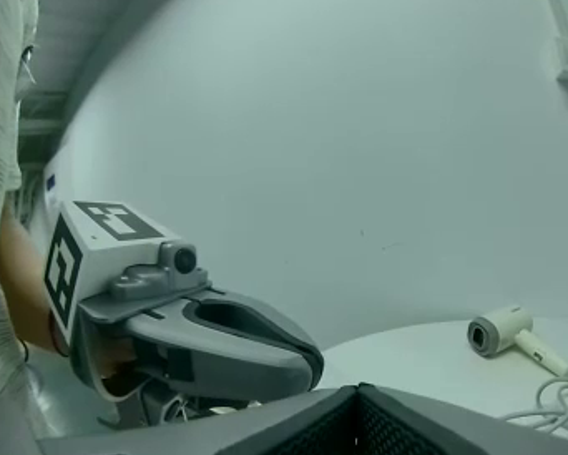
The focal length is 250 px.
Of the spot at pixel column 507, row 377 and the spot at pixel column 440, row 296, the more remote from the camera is the spot at pixel column 440, row 296.
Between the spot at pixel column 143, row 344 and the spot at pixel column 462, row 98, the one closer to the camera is the spot at pixel column 143, row 344.
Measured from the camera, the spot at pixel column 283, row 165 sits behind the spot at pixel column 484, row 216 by 27.4 centimetres.
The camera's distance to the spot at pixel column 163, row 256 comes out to 17.2 centimetres.
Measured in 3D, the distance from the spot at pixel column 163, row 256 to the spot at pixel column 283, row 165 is 55.9 centimetres.
